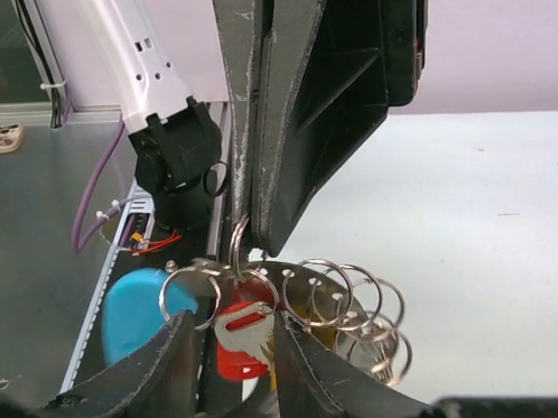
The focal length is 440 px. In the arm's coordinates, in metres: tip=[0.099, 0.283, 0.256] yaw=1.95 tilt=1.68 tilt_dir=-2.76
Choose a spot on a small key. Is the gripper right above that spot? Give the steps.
Small key: pixel (238, 334)
Spot straight below the gripper: (234, 334)
Gap right in the picture: about 0.000 m
Gap up in the picture: about 0.001 m
Picture right, in the arm's axes = (cos(yaw), sin(yaw)) = (cos(1.95), sin(1.95)) = (-0.370, 0.929)
Picture up, in the arm's axes = (-sin(yaw), cos(yaw)) = (-0.929, -0.370)
Move = gap right * picture right + gap up * picture up = 0.000 * (-0.370, 0.929) + 0.001 * (-0.929, -0.370) = (-0.001, 0.000) m
Target = tip + move = (0.099, 0.283) + (-0.001, 0.000) = (0.098, 0.283) m
Length of the move = sqrt((-0.001)^2 + 0.000^2) = 0.001 m
Lined up (within 0.02 m)? 0.001 < 0.02, so yes
